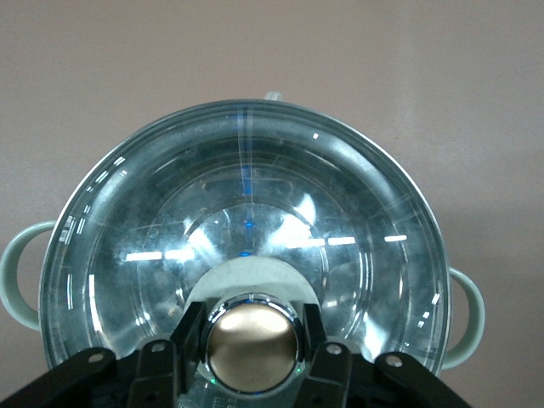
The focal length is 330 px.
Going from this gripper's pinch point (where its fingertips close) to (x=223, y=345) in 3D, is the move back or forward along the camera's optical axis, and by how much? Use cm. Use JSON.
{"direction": "back", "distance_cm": 2.8}

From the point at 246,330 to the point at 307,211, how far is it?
0.092m

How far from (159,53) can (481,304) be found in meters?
0.343

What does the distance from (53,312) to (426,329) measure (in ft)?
0.706

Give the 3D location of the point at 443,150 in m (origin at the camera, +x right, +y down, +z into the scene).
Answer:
(0.173, -0.059, 0.337)

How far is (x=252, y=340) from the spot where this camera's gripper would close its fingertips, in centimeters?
2.9

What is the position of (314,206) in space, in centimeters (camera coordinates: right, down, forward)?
(2.5, -0.1, 20.6)

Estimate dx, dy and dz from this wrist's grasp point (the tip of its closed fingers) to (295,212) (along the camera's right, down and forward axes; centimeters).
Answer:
(2.3, -5.9, 4.2)

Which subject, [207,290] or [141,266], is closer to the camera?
[207,290]

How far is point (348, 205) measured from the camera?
0.203 metres

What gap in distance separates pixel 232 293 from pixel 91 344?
0.110m

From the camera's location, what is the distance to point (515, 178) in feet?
1.118

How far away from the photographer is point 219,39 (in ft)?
1.060

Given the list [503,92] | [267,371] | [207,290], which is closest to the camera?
[267,371]

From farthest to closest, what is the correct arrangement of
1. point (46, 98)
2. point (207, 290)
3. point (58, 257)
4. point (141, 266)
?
point (46, 98) > point (141, 266) > point (58, 257) > point (207, 290)

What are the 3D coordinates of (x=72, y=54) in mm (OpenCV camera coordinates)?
(-195, -147, 315)

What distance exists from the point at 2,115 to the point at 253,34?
0.254 m

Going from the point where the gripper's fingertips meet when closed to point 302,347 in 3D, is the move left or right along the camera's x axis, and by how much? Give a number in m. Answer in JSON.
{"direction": "right", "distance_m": 0.022}

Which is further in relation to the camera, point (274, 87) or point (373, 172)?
point (274, 87)

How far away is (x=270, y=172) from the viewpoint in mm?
204

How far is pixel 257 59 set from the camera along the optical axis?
1.067ft

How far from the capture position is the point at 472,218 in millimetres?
338

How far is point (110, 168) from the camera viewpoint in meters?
0.185

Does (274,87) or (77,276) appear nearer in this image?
(77,276)

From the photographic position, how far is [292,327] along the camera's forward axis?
0.449ft

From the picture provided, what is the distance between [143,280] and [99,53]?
23.9 centimetres

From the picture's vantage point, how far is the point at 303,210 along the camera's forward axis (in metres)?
0.207
